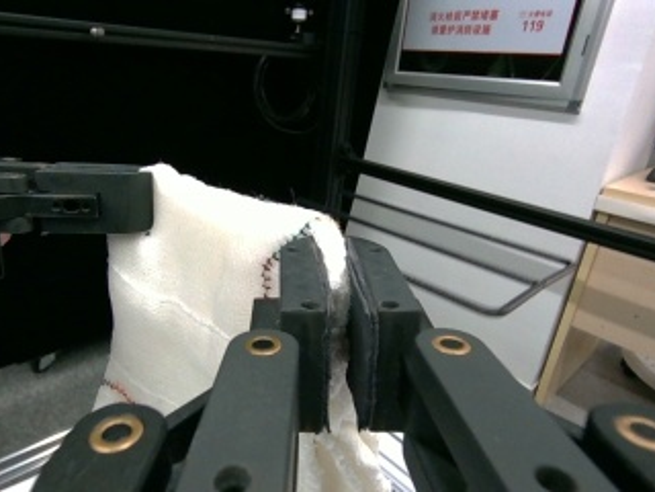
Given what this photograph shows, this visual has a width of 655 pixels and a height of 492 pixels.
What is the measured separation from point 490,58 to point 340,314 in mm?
1427

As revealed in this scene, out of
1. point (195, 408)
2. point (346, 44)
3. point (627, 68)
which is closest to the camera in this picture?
point (195, 408)

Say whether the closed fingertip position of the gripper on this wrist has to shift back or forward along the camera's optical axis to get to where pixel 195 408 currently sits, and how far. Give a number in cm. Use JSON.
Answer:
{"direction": "back", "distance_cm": 4.9}

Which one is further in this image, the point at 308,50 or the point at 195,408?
the point at 308,50

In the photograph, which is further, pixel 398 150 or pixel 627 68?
pixel 398 150

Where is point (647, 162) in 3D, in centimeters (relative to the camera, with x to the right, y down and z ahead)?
(100.6, -26.2, 148.0)

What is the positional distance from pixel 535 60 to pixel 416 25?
1.318 feet

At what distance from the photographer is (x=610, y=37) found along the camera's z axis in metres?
1.125

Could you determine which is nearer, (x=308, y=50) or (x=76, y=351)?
(x=308, y=50)

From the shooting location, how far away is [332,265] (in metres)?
0.101

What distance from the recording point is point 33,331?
1.290m

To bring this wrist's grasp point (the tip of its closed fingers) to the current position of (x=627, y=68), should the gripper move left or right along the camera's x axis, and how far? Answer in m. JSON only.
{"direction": "right", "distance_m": 0.713}

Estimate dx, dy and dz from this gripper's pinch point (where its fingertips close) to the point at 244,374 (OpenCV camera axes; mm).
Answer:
(-11, 11, -52)

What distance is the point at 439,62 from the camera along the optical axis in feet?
4.695

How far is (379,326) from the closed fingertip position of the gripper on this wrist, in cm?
3.8

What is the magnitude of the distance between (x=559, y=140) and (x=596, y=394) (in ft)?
2.972

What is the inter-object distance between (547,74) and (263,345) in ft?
4.557

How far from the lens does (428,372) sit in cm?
6.5

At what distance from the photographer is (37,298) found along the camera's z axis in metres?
1.258

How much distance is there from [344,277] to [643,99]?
4.641 feet

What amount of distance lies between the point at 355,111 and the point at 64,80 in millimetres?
929

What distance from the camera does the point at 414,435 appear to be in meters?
0.075

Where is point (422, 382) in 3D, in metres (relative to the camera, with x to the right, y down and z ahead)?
(0.014, 0.020, 0.067)

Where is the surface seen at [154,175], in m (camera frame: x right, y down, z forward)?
(-0.067, -0.027, 0.168)

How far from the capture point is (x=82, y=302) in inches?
53.93

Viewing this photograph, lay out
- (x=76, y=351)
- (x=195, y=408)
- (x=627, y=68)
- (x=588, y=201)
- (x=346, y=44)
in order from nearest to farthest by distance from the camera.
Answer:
(x=195, y=408) → (x=627, y=68) → (x=588, y=201) → (x=346, y=44) → (x=76, y=351)

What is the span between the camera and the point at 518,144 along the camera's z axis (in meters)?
1.321
